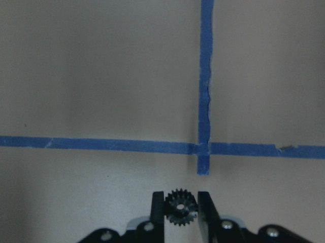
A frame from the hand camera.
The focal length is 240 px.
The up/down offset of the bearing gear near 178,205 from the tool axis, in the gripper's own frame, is 2 mm up.
